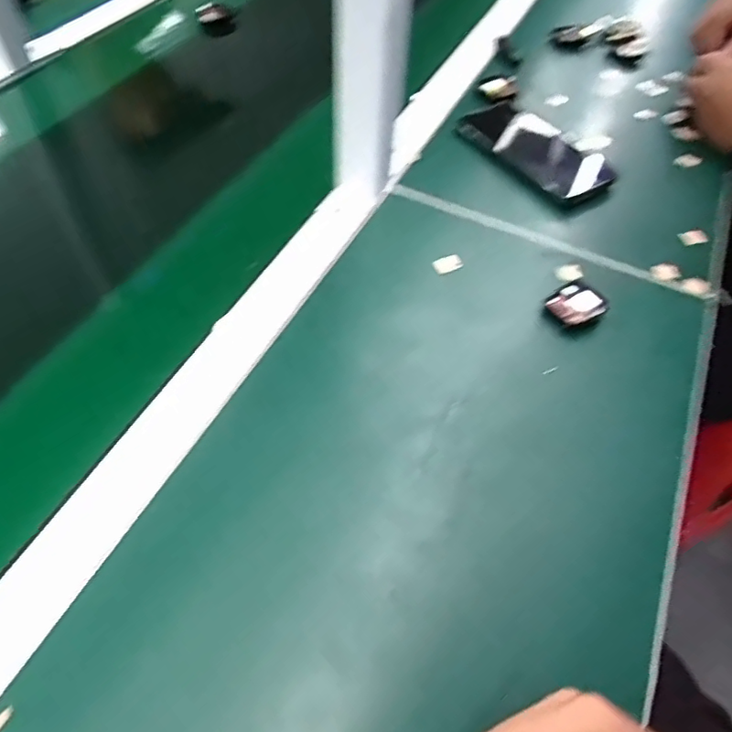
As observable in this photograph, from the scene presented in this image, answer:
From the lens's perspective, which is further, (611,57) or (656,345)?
(611,57)

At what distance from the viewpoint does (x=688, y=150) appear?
611 millimetres

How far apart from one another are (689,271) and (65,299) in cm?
96.8

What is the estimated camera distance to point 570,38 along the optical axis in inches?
29.60

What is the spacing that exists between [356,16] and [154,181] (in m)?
1.058

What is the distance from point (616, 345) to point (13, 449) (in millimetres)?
616

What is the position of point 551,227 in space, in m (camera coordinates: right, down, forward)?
(0.192, -0.143, 0.586)

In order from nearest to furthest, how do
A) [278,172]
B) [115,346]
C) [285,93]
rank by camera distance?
1. [278,172]
2. [115,346]
3. [285,93]

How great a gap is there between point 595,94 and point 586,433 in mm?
573

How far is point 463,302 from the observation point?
0.466 meters

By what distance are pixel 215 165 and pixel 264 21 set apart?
344 millimetres

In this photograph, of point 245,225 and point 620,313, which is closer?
point 620,313

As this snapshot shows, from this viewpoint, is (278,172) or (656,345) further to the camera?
(278,172)

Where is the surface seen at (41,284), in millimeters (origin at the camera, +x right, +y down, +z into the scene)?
(-563, -142, 984)

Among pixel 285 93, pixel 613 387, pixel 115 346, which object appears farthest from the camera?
pixel 285 93

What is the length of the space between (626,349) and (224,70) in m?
1.031

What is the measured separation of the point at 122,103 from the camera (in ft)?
3.971

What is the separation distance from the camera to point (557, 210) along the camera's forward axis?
1.866 feet

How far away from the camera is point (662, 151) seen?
24.30 inches

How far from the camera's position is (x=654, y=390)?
0.422 metres

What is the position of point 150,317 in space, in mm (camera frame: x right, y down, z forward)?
(-264, -59, 695)

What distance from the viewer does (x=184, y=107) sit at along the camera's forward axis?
47.69 inches

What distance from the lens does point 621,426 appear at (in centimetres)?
41.5
